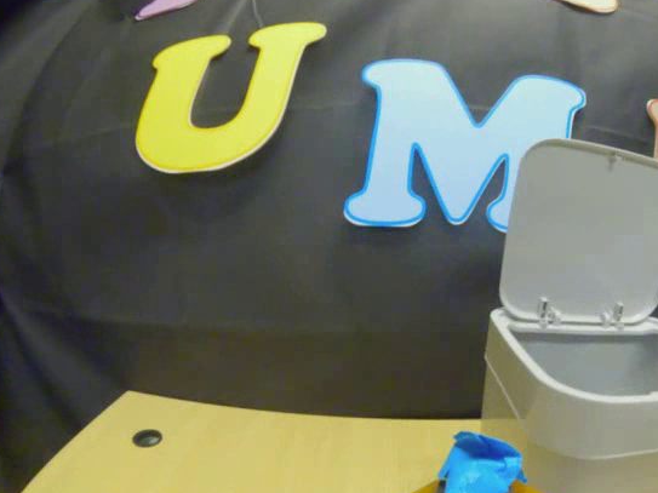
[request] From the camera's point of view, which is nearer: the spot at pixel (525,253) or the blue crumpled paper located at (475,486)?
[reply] blue crumpled paper located at (475,486)
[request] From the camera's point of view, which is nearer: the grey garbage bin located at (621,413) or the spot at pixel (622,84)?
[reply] grey garbage bin located at (621,413)
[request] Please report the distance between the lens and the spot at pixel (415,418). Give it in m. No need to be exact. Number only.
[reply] 0.63
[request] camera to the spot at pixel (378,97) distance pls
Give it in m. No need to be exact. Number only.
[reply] 0.58
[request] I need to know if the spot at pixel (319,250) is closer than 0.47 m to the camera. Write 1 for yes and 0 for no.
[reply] 0
